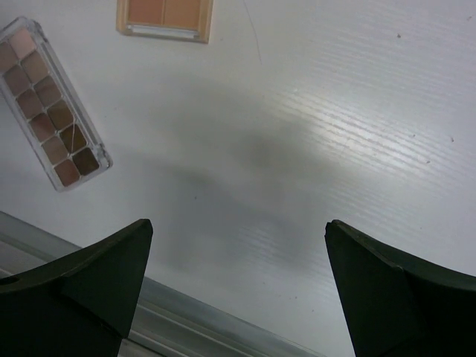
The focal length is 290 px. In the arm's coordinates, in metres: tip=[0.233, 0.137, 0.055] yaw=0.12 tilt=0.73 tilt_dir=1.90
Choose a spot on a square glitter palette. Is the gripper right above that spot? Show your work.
Square glitter palette: pixel (39, 92)
Spot straight below the gripper: (256, 197)
Error right in the image ~ -0.175 m
Error up in the image ~ 0.082 m
Image right, in the arm's axes = (cos(yaw), sin(yaw)) = (cos(0.12), sin(0.12)) = (0.993, 0.120)
Image up, in the arm's axes = (-sin(yaw), cos(yaw)) = (-0.120, 0.993)
Move = error right * image right + error up * image up = -0.175 * (0.993, 0.120) + 0.082 * (-0.120, 0.993) = (-0.184, 0.060) m
Goal = tip + move = (0.233, 0.137) + (-0.184, 0.060) = (0.049, 0.197) m
Distance to move = sqrt((-0.184)**2 + 0.060**2) = 0.194 m
Lined up (within 0.02 m)? 0.194 >= 0.02, so no
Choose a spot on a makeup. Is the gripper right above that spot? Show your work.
Makeup: pixel (184, 20)
Spot straight below the gripper: (256, 197)
Error right in the image ~ -0.051 m
Error up in the image ~ 0.127 m
Image right, in the arm's axes = (cos(yaw), sin(yaw)) = (cos(0.12), sin(0.12)) = (0.993, 0.120)
Image up, in the arm's axes = (-sin(yaw), cos(yaw)) = (-0.120, 0.993)
Move = error right * image right + error up * image up = -0.051 * (0.993, 0.120) + 0.127 * (-0.120, 0.993) = (-0.066, 0.120) m
Goal = tip + move = (0.233, 0.137) + (-0.066, 0.120) = (0.167, 0.257) m
Distance to move = sqrt((-0.066)**2 + 0.120**2) = 0.137 m
Lined up (within 0.02 m)? 0.137 >= 0.02, so no
